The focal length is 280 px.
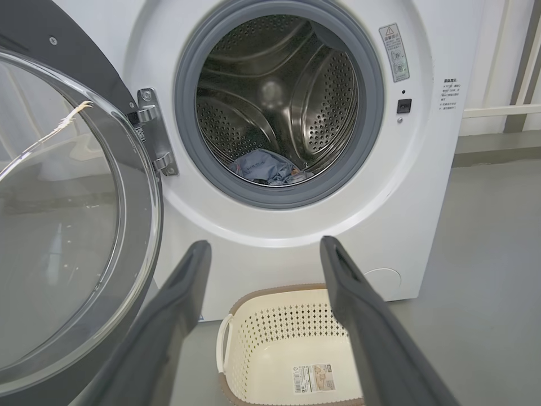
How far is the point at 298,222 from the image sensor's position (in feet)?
1.71

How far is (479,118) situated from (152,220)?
5.409 feet

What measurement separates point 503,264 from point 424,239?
358 mm

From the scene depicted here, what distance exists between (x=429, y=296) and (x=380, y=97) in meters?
0.49

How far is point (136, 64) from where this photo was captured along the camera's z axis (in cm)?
37.2

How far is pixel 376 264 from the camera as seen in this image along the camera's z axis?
0.56 meters

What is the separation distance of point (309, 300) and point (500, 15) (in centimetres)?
140.8

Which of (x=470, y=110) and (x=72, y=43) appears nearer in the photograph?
(x=72, y=43)

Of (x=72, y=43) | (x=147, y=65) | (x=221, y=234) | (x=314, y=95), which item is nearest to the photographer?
(x=72, y=43)

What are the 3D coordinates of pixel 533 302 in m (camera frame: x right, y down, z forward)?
(0.587, 0.223, 0.582)

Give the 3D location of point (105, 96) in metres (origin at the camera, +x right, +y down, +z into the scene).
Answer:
(-0.189, -0.122, 0.309)

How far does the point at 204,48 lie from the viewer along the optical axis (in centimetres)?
36.7

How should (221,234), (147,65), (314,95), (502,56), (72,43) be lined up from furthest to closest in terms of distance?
(502,56), (314,95), (221,234), (147,65), (72,43)

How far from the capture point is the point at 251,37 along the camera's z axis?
620 mm

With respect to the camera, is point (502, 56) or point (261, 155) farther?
point (502, 56)

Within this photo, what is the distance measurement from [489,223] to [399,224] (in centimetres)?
56.6

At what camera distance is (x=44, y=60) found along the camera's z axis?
0.24 meters

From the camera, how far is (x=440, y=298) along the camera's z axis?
62.6 cm

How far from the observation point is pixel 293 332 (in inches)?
22.46

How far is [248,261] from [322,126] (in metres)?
0.45

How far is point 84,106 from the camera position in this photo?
249 millimetres

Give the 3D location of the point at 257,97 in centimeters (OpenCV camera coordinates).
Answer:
(-3.4, -28.0, 73.0)

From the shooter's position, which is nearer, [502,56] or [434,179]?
[434,179]
